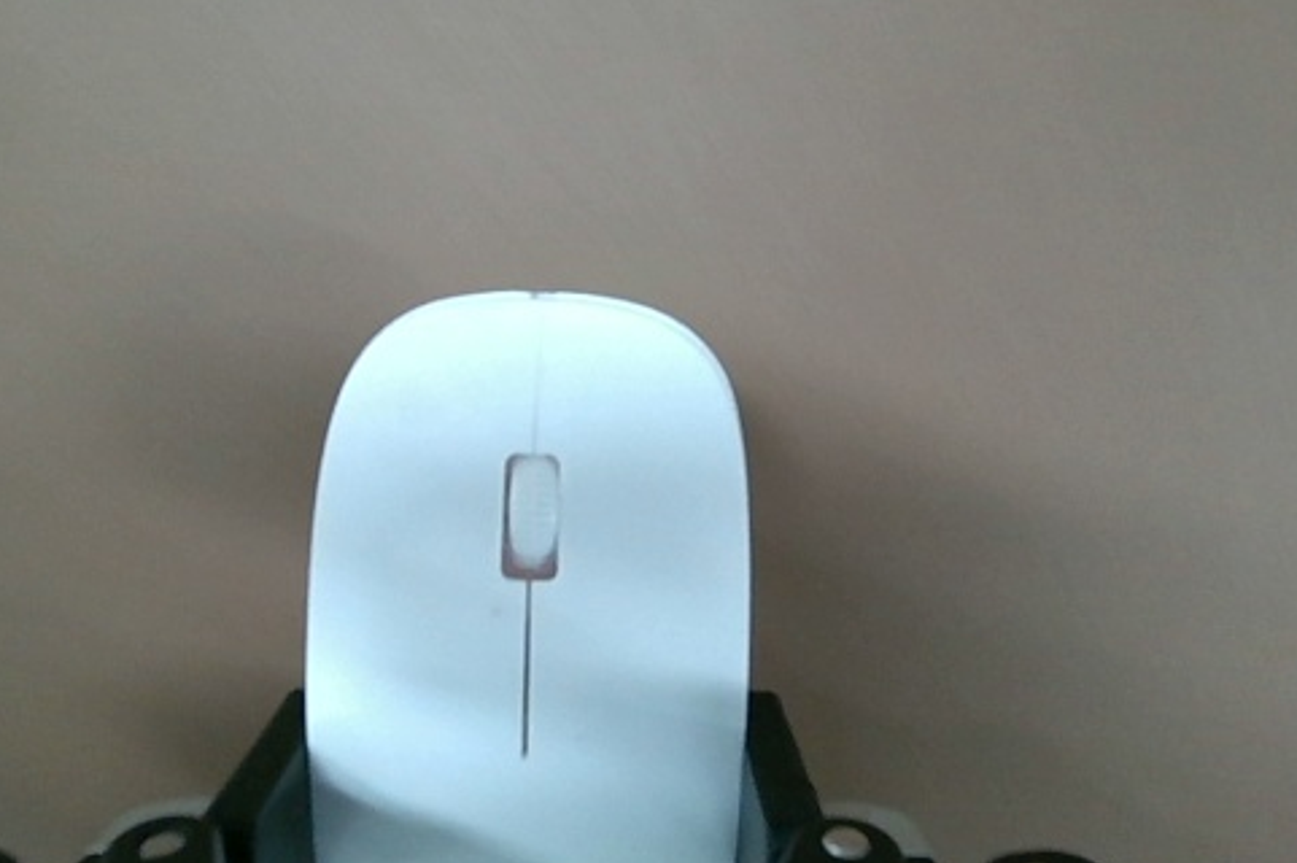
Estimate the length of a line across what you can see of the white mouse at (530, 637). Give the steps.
True size ≈ 5.7 cm
Edge pixels: (308, 637), (748, 637)
Size in the image = 748 − 308 = 440 px
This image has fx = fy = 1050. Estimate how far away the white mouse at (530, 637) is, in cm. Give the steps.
Depth = focal length × true size / size in the image = 1050 × 5.7 / 440 = 13.6 cm
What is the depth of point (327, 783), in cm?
13.7
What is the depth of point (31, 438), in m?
0.201
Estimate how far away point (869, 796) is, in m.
0.208
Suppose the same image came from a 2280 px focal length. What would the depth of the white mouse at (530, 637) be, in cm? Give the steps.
Depth = focal length × true size / size in the image = 2280 × 5.7 / 440 = 29.5 cm
